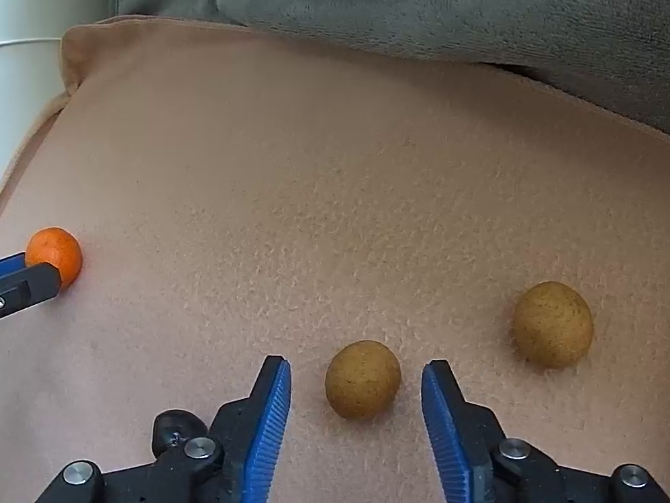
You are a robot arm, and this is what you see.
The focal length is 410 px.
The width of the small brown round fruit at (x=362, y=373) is 2.4 centimeters.
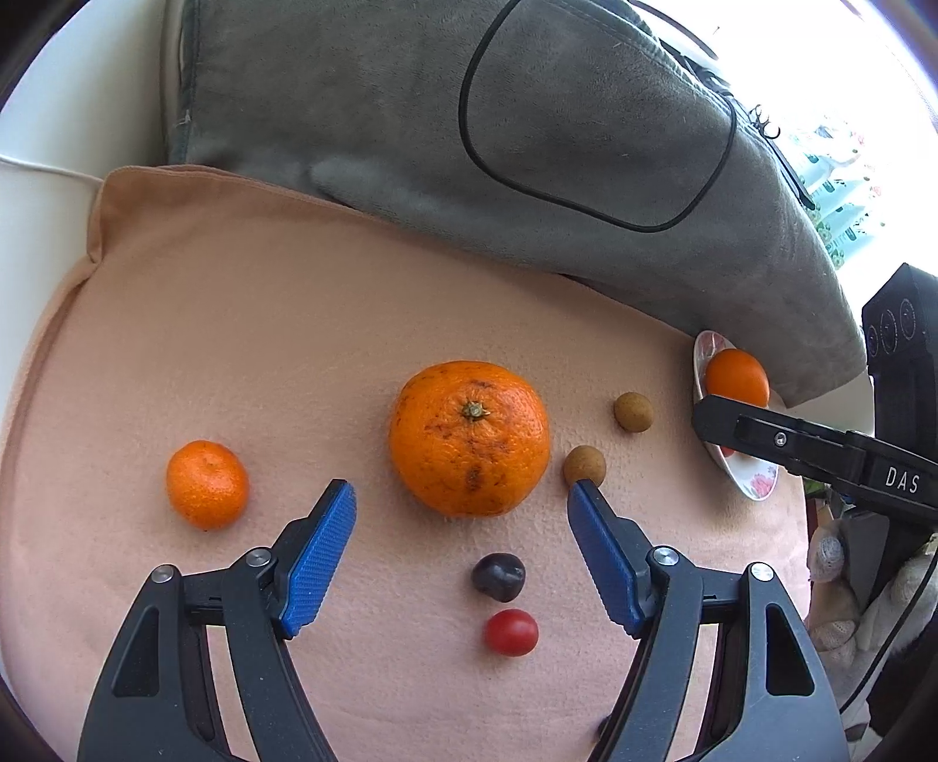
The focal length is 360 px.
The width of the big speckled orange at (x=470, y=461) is 6.7 centimeters.
